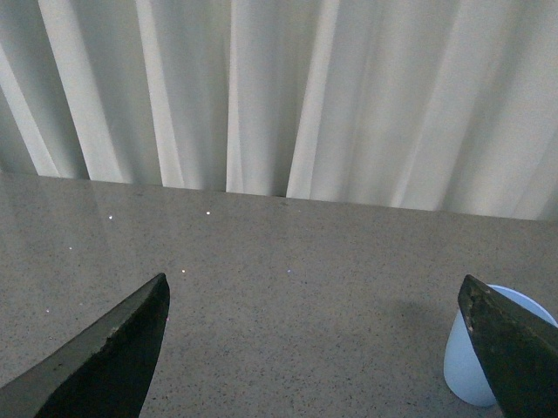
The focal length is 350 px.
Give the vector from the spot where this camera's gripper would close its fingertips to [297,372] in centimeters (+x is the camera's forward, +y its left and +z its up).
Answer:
(26.6, -1.2, -14.7)

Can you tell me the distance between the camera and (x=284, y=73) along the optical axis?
0.57 meters

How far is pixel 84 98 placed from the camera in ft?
2.00

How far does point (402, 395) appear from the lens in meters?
0.35

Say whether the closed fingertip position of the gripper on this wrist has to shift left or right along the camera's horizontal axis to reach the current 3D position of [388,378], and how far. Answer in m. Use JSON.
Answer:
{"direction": "right", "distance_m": 0.107}

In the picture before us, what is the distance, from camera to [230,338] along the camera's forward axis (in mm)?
402

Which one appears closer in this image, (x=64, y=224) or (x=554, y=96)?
(x=554, y=96)

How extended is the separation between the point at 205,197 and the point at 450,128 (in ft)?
1.48

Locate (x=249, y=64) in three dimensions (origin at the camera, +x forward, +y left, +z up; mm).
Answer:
(531, 44, 229)

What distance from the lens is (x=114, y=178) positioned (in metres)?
0.71

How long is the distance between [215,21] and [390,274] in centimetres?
47.6

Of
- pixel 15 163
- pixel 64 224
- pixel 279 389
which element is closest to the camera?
pixel 279 389

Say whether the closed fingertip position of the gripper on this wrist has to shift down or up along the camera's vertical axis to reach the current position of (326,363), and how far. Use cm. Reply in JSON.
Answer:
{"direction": "down", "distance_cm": 14.2}

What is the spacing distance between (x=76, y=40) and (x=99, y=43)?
3.4 centimetres

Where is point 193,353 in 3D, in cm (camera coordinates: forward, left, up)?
(38.3, 9.3, -15.5)

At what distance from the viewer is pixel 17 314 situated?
420 millimetres

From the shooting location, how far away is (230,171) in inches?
25.88

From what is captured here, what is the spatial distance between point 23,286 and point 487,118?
73.9 centimetres

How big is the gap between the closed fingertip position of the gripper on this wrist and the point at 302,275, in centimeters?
39.9

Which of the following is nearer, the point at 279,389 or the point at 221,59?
the point at 279,389

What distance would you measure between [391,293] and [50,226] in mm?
557

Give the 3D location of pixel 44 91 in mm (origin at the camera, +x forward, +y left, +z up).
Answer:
(639, 435, 227)

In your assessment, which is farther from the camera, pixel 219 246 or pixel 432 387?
pixel 219 246

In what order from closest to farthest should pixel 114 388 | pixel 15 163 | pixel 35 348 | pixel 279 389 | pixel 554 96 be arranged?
pixel 114 388 < pixel 279 389 < pixel 35 348 < pixel 554 96 < pixel 15 163

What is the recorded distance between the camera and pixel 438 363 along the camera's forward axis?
379mm

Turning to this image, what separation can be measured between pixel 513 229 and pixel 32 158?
3.090ft

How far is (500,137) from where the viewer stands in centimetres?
56.9
